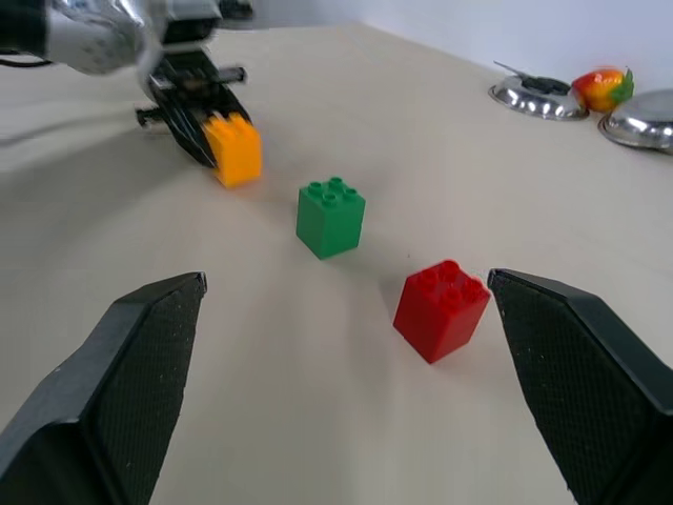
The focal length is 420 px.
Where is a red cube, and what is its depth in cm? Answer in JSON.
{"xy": [441, 309], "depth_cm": 19.0}
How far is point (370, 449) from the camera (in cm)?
17.5
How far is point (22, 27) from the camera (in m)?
0.289
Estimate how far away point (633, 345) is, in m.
0.065
